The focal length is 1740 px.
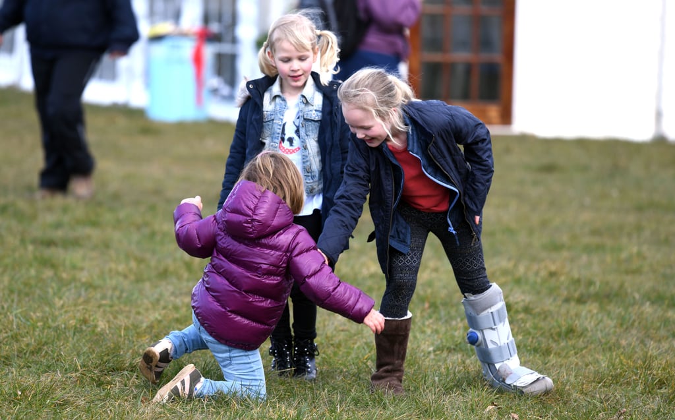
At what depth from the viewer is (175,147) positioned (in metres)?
21.9

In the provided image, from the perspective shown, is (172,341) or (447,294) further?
(447,294)

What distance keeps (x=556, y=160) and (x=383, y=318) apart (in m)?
15.3

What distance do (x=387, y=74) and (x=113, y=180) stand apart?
1040 centimetres

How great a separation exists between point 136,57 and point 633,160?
1017cm

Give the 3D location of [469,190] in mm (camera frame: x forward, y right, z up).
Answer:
(6672, 505, 73)

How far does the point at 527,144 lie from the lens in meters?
23.8

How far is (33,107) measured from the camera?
2753 centimetres

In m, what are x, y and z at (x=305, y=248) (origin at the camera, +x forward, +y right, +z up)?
(6.22, -0.11, -0.14)

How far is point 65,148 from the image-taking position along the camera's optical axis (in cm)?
1393

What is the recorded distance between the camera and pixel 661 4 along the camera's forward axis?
24.7 meters

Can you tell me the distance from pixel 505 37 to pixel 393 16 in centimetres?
1259

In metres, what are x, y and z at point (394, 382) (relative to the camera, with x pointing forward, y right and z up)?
(6.75, 0.22, -0.67)

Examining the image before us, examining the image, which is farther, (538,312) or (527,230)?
(527,230)

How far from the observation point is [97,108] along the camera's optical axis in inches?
1099

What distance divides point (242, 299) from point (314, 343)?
1.42 metres

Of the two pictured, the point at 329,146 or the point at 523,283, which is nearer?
the point at 329,146

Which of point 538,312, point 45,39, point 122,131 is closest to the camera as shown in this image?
point 538,312

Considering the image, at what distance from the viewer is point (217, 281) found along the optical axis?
6.32 meters

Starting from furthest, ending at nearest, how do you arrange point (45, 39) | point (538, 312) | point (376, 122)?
point (45, 39), point (538, 312), point (376, 122)

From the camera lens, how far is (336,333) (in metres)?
8.45

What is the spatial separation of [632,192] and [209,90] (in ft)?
38.9

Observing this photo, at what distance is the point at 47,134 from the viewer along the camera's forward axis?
1430cm
